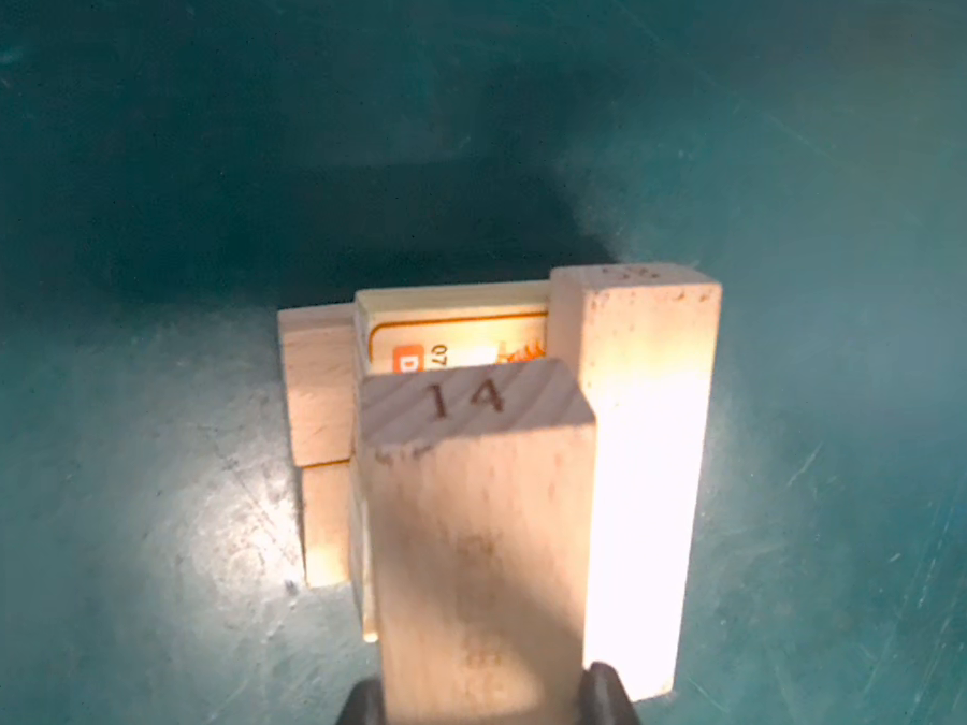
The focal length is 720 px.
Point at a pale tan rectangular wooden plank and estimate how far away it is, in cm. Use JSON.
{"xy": [476, 443], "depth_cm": 7.5}
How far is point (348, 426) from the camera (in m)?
0.133
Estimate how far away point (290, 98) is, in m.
0.129
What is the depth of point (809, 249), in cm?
17.3
